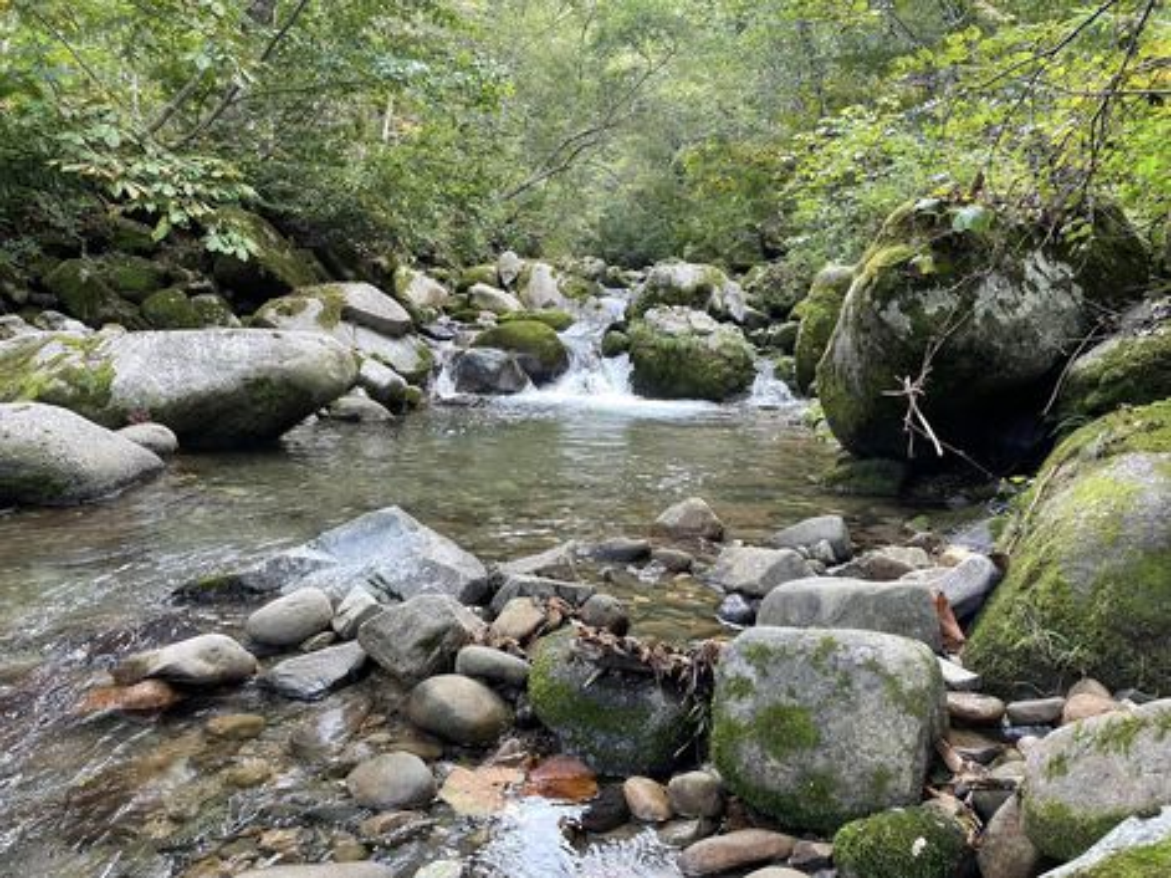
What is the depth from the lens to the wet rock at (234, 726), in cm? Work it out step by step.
Edges: (204, 726), (265, 726)
Actual size across the line of sight: about 24.4 cm
Size in the image = 265 - 204 = 61 px
Focal length: about 920 px
Depth = focal length * actual size / size in the image = 920 * 24.4 / 61 = 368.0 cm
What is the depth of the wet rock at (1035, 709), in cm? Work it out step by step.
Edges: (1005, 715), (1063, 709)
Actual size across the line of sight: about 20.8 cm
Size in the image = sqrt((1063 - 1005)^2 + (715 - 709)^2) = 58 px
Depth = focal length * actual size / size in the image = 920 * 20.8 / 58 = 329.9 cm
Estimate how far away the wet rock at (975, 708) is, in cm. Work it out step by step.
Edges: (946, 705), (1005, 711)
Actual size across the line of sight: about 21.4 cm
Size in the image = sqrt((1005 - 946)^2 + (711 - 705)^2) = 59 px
Depth = focal length * actual size / size in the image = 920 * 21.4 / 59 = 333.7 cm
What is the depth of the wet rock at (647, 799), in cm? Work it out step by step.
Edges: (624, 799), (670, 800)
Actual size across the line of sight: about 15.5 cm
Size in the image = sqrt((670 - 624)^2 + (800 - 799)^2) = 46 px
Depth = focal length * actual size / size in the image = 920 * 15.5 / 46 = 310.0 cm
